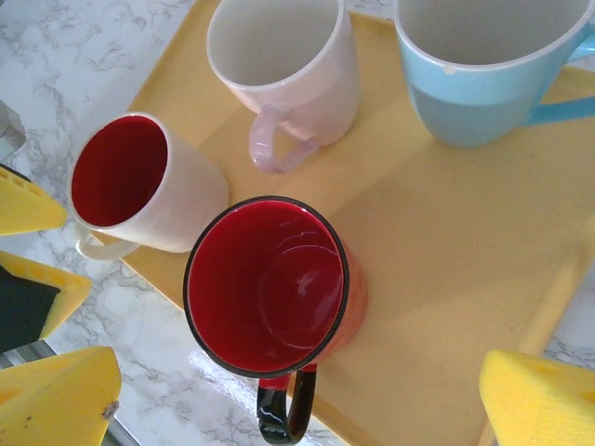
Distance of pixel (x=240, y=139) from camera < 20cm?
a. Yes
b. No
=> b. No
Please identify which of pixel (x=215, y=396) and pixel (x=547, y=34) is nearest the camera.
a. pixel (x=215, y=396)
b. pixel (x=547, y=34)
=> b. pixel (x=547, y=34)
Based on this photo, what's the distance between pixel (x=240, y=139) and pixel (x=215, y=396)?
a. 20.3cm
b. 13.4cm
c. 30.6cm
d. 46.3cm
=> a. 20.3cm
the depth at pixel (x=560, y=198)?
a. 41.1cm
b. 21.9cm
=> b. 21.9cm
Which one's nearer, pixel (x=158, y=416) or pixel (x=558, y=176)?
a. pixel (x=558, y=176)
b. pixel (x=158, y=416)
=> a. pixel (x=558, y=176)
